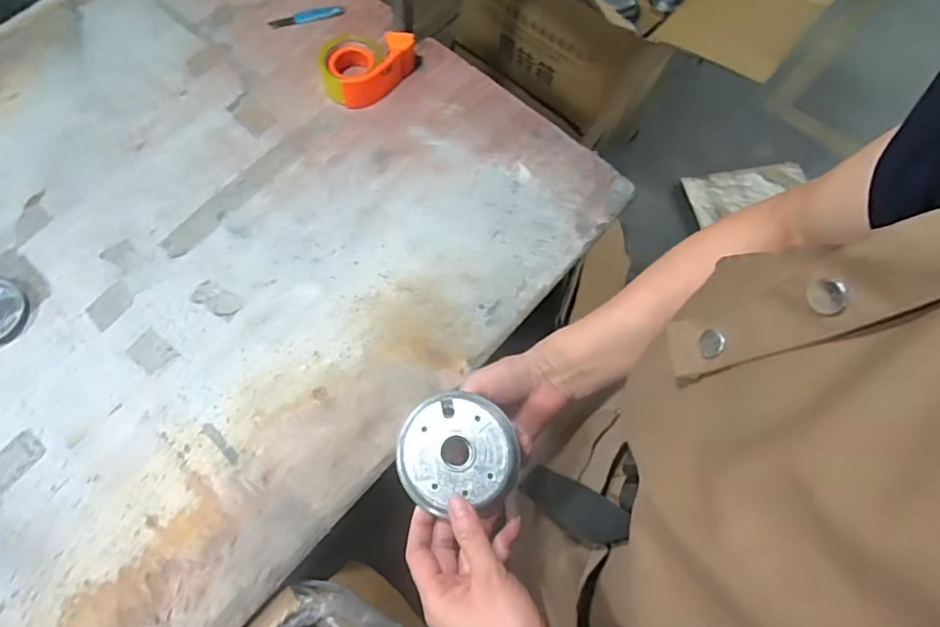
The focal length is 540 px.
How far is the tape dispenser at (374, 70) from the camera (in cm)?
86.8
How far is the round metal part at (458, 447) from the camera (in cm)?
40.7
